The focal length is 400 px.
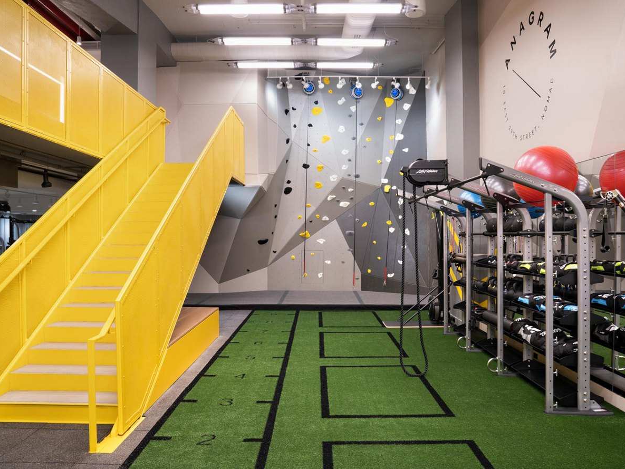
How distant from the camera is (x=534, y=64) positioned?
5270 millimetres

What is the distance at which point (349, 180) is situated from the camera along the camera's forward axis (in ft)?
31.0

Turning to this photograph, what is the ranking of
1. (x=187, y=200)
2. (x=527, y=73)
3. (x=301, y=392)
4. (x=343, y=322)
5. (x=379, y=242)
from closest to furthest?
(x=301, y=392)
(x=187, y=200)
(x=527, y=73)
(x=343, y=322)
(x=379, y=242)

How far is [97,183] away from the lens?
4.70 m

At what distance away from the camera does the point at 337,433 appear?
2862 millimetres

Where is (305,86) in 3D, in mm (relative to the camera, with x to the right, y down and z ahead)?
(-172, -3523, 9418)

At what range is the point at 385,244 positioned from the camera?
9300 mm

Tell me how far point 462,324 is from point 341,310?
2544 mm

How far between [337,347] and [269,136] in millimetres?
5824

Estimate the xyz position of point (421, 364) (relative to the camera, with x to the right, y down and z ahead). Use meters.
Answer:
(1.22, 1.45, 4.39)

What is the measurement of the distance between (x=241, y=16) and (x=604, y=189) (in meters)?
6.68

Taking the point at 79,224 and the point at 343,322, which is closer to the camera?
the point at 79,224

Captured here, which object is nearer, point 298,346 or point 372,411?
point 372,411

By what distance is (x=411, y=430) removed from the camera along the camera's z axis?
9.51ft

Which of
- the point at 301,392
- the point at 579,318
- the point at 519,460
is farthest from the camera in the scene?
the point at 301,392

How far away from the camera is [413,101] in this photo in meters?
9.45

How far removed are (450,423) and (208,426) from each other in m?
1.83

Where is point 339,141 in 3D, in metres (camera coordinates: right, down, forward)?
(0.65, -2.24, 9.51)

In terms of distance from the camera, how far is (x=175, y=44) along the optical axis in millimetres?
8535

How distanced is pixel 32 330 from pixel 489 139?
6.63 metres

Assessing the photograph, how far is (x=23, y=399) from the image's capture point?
10.4 ft

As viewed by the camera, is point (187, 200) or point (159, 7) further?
point (159, 7)

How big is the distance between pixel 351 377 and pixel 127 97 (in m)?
5.12
